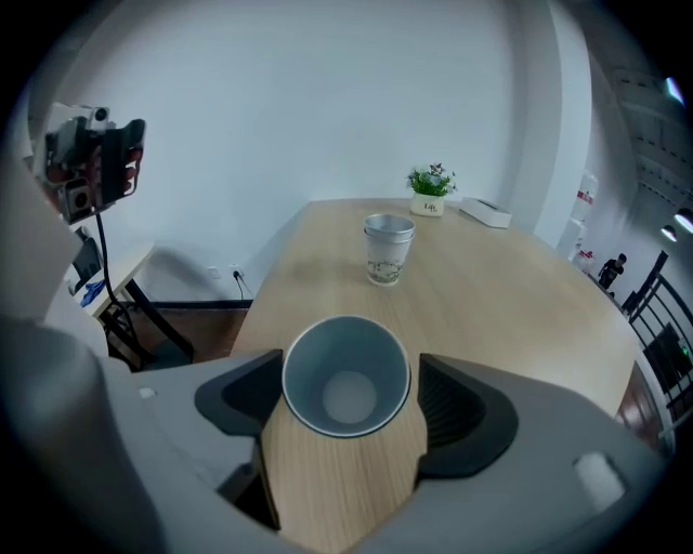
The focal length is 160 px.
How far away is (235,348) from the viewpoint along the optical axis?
0.586 ft

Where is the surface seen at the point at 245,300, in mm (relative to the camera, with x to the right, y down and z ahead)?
(-799, 192, 1148)

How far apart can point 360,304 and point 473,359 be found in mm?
175

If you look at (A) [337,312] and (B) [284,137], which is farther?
(B) [284,137]

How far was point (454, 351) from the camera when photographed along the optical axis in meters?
0.177

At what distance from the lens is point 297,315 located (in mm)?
231

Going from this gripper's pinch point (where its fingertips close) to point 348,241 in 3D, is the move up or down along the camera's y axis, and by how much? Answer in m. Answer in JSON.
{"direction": "up", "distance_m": 0.138}

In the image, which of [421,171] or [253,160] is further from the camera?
[253,160]

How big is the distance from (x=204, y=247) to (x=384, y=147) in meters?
1.185

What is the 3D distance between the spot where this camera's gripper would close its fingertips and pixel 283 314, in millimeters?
154

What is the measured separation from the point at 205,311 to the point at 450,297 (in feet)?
5.804

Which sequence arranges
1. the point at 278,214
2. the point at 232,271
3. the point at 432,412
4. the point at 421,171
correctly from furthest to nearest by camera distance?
the point at 232,271, the point at 278,214, the point at 421,171, the point at 432,412

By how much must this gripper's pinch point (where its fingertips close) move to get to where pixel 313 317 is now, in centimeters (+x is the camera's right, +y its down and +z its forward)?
(-4.2, 0.7, 12.1)

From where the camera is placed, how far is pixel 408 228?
235 mm

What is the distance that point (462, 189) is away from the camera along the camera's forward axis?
27.60 inches

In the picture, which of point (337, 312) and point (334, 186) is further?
point (334, 186)

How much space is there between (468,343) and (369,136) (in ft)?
2.615

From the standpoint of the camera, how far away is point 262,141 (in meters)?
0.554

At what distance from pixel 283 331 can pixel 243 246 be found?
35.10 inches

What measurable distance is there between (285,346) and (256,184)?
0.810 m

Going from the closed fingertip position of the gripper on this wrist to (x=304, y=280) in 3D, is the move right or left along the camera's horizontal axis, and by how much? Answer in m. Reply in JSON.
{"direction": "left", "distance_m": 0.071}

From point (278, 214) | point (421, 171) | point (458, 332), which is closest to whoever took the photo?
point (458, 332)

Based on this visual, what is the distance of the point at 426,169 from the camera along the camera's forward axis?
1.473 ft

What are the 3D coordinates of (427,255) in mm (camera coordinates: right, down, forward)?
(182, -45, 352)

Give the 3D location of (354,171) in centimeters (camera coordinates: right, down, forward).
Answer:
(3.1, -47.5, 67.1)

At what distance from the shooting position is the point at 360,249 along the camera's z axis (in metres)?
0.375

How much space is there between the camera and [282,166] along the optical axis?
636 millimetres
